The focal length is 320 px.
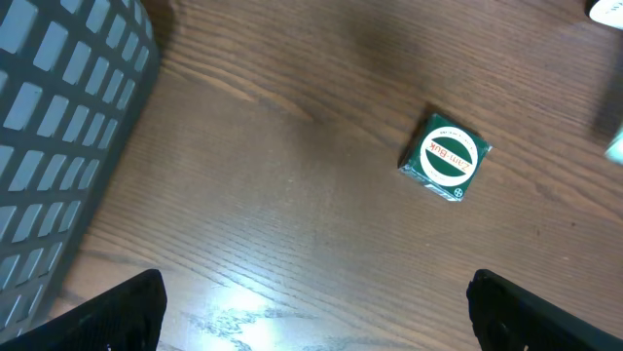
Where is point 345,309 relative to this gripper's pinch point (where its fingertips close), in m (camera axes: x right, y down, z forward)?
(0.032, 0.097, 0.214)

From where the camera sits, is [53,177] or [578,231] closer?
[53,177]

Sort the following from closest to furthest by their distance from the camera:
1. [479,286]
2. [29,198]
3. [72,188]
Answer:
[479,286] < [29,198] < [72,188]

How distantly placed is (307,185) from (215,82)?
14.1 cm

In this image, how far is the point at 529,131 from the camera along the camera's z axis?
330 mm

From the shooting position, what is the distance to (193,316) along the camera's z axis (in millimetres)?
304

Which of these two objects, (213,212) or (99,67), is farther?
(213,212)

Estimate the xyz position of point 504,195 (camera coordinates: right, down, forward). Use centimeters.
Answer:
(19.7, 2.0, 32.3)

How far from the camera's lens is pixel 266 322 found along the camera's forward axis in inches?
12.05

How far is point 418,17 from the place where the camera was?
1.103 feet

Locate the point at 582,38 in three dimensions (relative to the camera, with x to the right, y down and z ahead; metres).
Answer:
(0.292, -0.149, 0.340)

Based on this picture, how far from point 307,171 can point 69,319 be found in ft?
0.856

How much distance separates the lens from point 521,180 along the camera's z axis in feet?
1.067

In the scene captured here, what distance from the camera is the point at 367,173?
0.321 meters

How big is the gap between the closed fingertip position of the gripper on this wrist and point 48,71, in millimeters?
194

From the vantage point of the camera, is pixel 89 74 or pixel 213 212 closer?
pixel 89 74

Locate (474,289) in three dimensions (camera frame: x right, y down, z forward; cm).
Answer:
(4.7, 3.3, 9.2)

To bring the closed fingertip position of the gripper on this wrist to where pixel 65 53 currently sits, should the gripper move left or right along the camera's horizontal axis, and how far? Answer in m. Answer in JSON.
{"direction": "left", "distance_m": 0.146}

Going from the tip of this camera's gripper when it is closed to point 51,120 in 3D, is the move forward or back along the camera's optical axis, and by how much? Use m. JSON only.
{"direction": "forward", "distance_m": 0.098}

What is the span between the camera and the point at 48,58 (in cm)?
17.5

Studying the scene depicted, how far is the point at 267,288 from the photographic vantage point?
0.309 m

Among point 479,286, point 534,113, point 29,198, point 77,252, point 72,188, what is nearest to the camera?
point 479,286

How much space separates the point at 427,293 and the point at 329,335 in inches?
4.16

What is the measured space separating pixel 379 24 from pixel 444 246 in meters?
0.240

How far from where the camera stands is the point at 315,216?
31.6cm

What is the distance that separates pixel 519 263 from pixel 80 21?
414 mm

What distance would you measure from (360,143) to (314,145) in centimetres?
4.7
